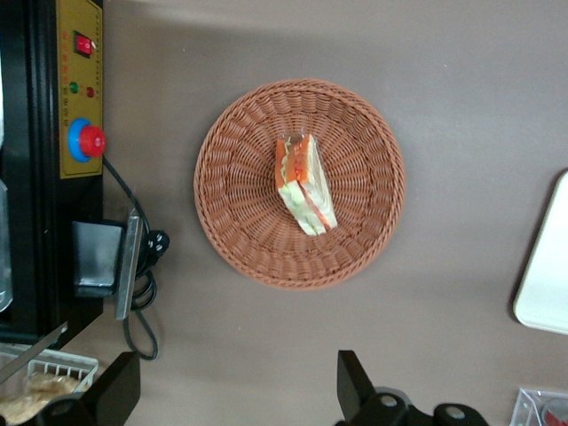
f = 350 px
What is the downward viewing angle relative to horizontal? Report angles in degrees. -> 80 deg
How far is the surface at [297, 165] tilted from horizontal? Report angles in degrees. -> 63 deg
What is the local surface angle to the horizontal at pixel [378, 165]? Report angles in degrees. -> 60 deg
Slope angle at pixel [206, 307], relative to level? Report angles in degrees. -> 0 deg
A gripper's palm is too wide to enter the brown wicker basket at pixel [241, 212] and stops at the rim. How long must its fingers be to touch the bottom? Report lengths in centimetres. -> 4.2 centimetres
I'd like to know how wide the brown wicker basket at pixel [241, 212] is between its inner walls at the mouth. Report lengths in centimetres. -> 27.4 centimetres
